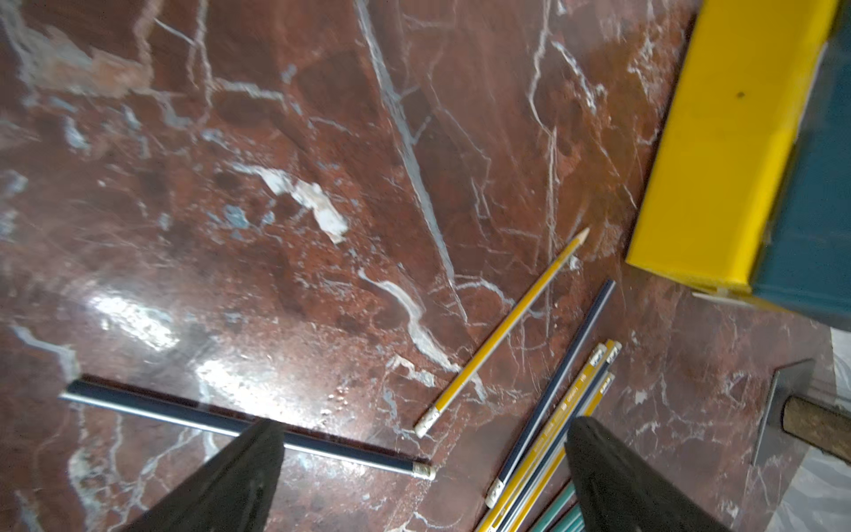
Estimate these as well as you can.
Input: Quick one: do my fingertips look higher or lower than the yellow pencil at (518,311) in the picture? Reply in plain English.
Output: The fingertips are lower in the picture.
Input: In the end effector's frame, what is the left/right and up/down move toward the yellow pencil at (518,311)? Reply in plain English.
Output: Move 65mm right and 31mm down.
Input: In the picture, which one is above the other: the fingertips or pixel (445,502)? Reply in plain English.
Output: The fingertips appear above pixel (445,502) in the picture.
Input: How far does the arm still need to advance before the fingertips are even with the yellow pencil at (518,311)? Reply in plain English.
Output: 108mm from the fingertips.
